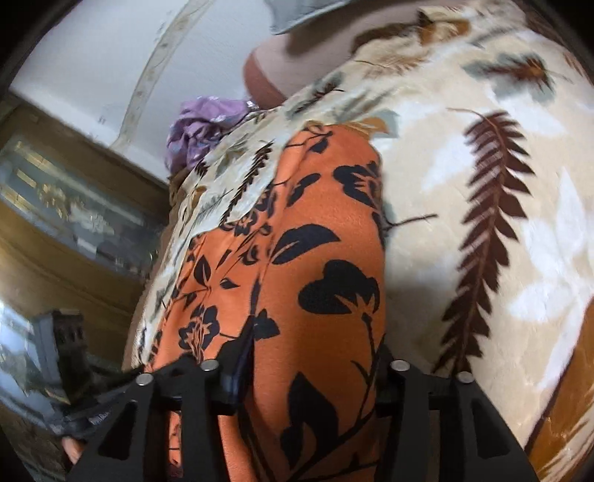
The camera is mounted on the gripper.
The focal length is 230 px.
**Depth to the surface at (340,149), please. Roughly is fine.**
The surface at (340,149) appears at a camera distance of 12 centimetres.

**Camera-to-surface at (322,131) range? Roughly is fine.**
By my estimate, the surface at (322,131) is 14 centimetres from the camera.

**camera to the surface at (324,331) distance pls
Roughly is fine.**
The distance between the lens and the surface at (324,331) is 7 centimetres.

